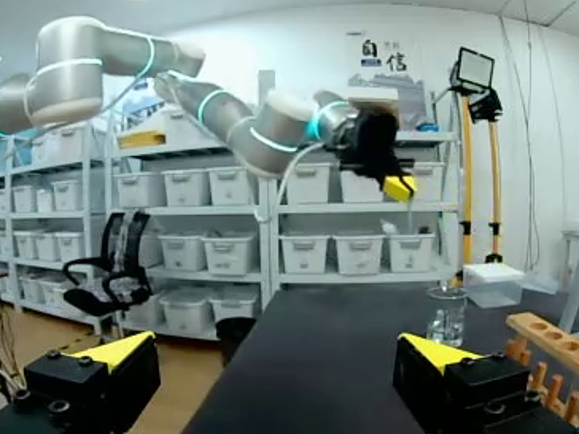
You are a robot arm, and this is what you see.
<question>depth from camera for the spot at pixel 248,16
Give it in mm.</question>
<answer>approximately 2489 mm</answer>
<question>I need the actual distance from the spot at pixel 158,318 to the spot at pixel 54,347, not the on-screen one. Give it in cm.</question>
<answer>approximately 84.2 cm</answer>
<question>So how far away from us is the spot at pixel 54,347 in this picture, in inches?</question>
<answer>approximately 71.9 in</answer>
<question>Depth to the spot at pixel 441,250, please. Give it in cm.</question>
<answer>approximately 223.3 cm</answer>
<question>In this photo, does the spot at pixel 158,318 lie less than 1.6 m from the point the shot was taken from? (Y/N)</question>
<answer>N</answer>
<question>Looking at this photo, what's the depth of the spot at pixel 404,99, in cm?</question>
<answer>approximately 232.6 cm</answer>
